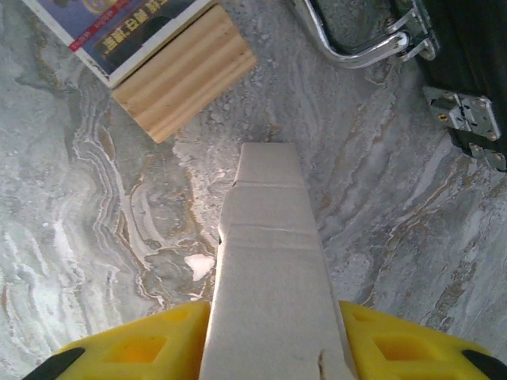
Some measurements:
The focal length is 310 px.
4 centimeters wide hole, the wooden block located at (210, 55) pass or not
Yes
distance from camera to the wooden block located at (210, 55) in cm? Just the number.
13.3
How long is the wooden block located at (210, 55) in cm? Just the number.
5.9
camera to the thin white cardboard box located at (277, 328) distance pls
Give it in cm. Just the number.
6.1
